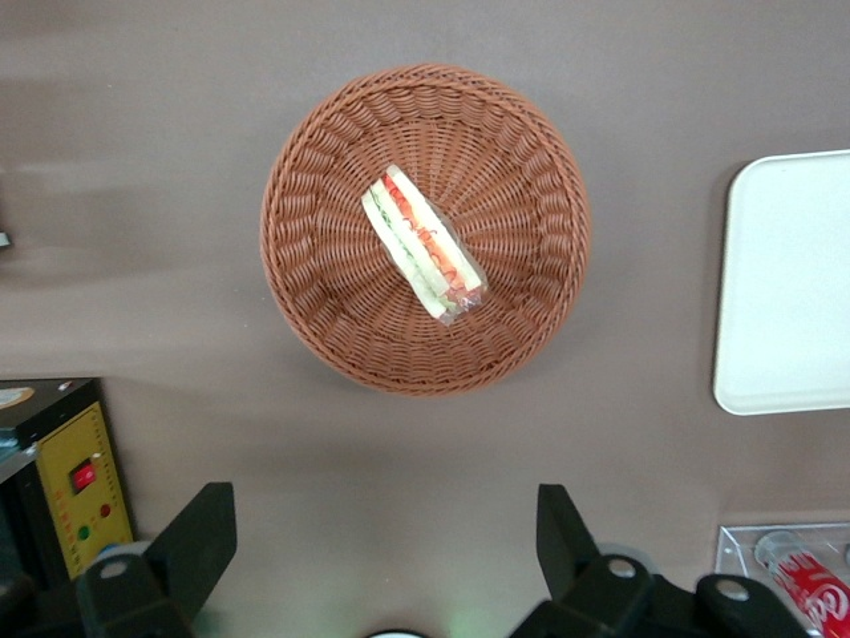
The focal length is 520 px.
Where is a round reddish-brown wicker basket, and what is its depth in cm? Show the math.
Location: (304, 285)
Endpoints: (425, 65), (425, 395)
Size in pixels = 395 − 65 = 330 px
Real size ≈ 29.0 cm
Distance = focal length × real size / size in pixels = 520 × 29.0 / 330 = 45.7 cm
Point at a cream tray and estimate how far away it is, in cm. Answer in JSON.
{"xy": [789, 279], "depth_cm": 51.4}
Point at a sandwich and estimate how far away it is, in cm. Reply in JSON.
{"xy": [425, 243], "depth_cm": 41.4}
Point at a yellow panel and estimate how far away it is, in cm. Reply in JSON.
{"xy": [73, 485], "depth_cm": 50.5}
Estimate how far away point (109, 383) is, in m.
0.561
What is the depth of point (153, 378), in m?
0.559
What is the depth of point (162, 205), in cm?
50.5
